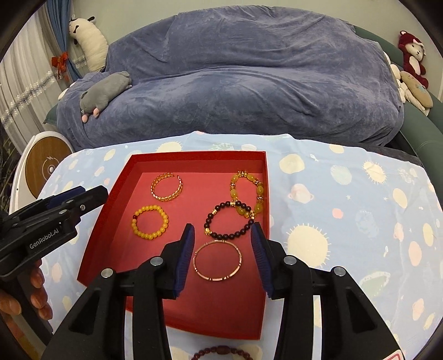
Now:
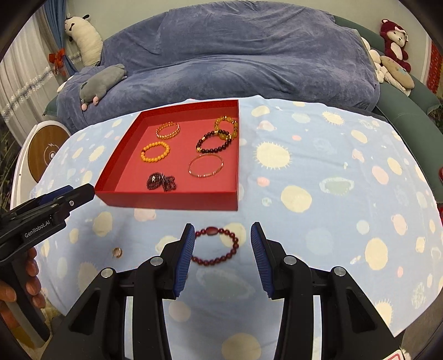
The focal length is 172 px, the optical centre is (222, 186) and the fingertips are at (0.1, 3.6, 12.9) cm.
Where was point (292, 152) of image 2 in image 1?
[332, 240]
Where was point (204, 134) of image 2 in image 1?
[215, 205]
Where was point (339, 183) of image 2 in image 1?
[375, 280]
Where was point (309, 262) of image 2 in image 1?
out of view
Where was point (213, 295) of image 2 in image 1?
out of view
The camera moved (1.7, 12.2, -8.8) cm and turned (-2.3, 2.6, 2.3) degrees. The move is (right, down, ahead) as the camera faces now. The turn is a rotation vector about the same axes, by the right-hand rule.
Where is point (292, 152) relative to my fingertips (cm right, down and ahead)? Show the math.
Match in image 1: (332, 240)
Lens distortion: too large to triangulate
Estimated depth: about 29.1 cm
Right of the camera: about 12.8 cm
Down from the camera: about -6.2 cm
From the fingertips = (right, down, depth) - fingertips = (12.8, -6.2, 29.1) - (0.1, 3.6, 12.9) = (12.7, -9.8, 16.2) cm
Between the fingers? no
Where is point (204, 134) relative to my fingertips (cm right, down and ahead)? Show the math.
Match in image 1: (215, 205)
Lens distortion: small
Without the rotation = (215, 205) rotated by (2.3, -2.6, -2.3) degrees = (208, 199)
Parallax in y = 199 - 134 = 65 px
Pixels from centre = 199 - 186 = 13 px
Depth = (focal length * move down - pixels from centre * move ahead) / parallax = (172 * 12.2 - 13 * (-8.8)) / 65 = (2098.4 - (-114.4)) / 65 = 2212.8 / 65 = 34.0 cm
Right of the camera: about -3.7 cm
Down from the camera: about -10.6 cm
From the fingertips = (right, down, depth) - fingertips = (-3.7, -10.6, 34.0) - (0.1, 3.6, 12.9) = (-3.8, -14.2, 21.1) cm
Between the fingers? no
